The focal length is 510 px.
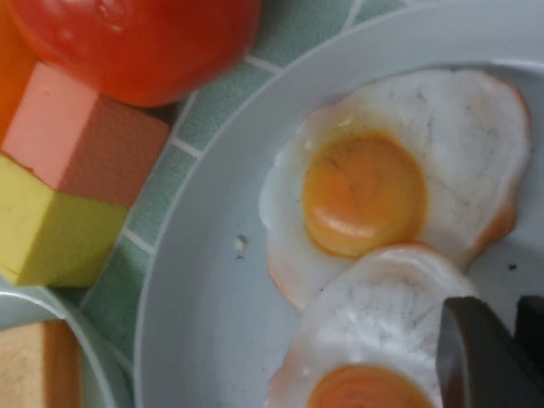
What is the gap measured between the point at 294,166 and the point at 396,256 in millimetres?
47

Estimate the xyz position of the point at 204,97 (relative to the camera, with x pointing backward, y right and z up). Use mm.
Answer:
(-197, -26, 40)

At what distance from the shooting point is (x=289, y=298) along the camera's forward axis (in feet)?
0.52

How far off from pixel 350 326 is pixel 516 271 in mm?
47

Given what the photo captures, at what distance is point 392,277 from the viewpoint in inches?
5.13

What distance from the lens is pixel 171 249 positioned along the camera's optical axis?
173 millimetres

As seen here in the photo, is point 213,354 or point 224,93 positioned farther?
point 224,93

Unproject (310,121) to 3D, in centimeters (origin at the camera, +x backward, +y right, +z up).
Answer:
(-16.2, 1.2, 2.6)

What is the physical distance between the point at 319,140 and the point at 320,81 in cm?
1.8

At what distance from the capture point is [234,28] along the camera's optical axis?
0.513 feet

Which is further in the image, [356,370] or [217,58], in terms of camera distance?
[217,58]

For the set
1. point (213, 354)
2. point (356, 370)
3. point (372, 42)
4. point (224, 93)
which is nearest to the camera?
point (356, 370)

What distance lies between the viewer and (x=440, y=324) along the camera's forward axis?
0.12 meters

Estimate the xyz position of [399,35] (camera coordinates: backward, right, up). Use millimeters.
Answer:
(-147, 36, 48)

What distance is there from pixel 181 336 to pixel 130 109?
8.0cm

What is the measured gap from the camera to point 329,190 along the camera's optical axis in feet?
0.50

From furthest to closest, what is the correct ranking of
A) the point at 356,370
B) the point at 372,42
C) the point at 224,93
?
the point at 224,93
the point at 372,42
the point at 356,370

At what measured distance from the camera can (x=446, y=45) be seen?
5.67 inches

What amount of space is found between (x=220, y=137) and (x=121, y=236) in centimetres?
6.4

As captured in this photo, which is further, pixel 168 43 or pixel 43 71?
pixel 43 71

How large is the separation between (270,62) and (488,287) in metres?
0.11

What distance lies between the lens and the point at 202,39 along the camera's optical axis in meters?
0.15

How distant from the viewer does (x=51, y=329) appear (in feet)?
0.61
